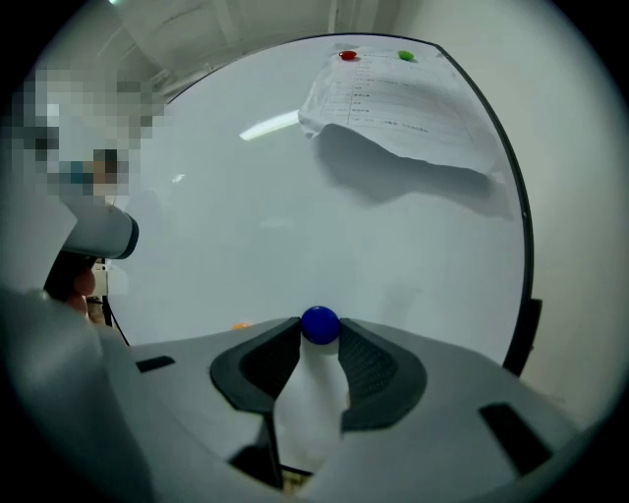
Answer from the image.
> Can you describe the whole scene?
A gripper faces a mostly blank whiteboard with a dark frame, holding a round blue object between its jaws. A sheet of paper hangs near the top of the board and casts a shadow below it. Part of a hand and another pale device can be seen at the left side.
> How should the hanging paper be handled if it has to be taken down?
Hold the paper gently while removing what pins it up, so that it doesn't tear or fall.
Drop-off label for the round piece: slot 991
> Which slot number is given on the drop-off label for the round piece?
Slot 991
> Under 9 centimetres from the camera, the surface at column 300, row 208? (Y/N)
N
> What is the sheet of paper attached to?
The sheet of paper is on the whiteboard.
